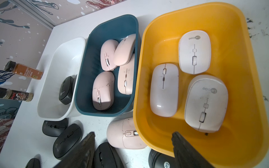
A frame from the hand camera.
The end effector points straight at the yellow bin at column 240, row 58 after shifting 0.163 m to the right and 0.055 m up.
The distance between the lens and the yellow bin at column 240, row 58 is 0.145 m.
